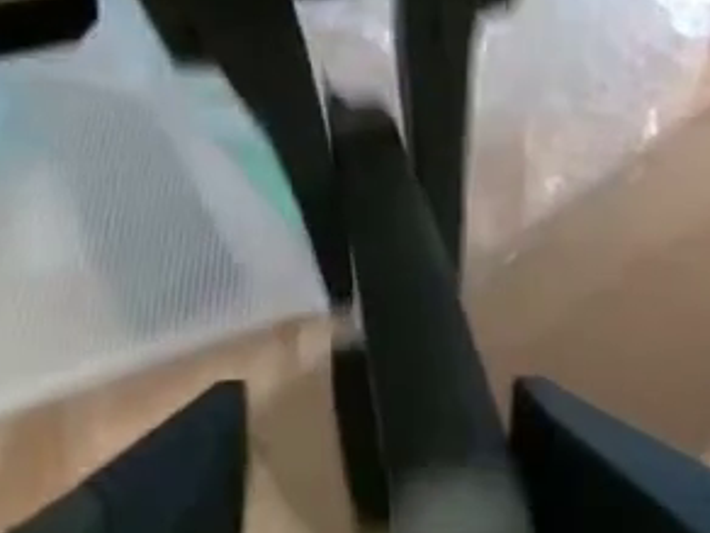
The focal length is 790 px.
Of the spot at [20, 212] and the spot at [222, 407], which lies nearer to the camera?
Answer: The spot at [222, 407].
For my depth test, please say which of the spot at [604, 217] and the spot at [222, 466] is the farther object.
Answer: The spot at [604, 217].
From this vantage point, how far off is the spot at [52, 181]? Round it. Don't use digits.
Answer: Forty centimetres.
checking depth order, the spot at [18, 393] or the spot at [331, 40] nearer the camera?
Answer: The spot at [18, 393].
